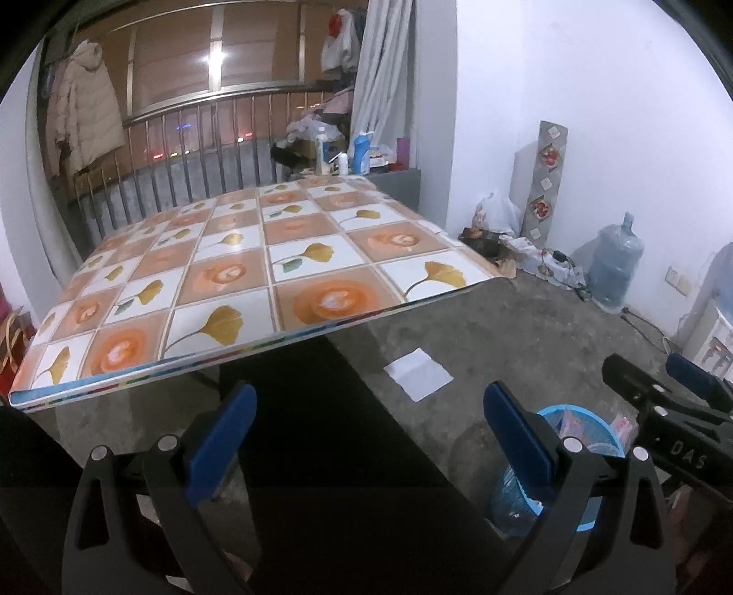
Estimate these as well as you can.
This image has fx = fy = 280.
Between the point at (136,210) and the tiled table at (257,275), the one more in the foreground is the tiled table at (257,275).
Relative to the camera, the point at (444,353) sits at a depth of 83.9 cm.
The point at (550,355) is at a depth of 81.0 cm.
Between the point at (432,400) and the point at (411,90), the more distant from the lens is the point at (411,90).
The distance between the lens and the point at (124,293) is 24.4 cm.
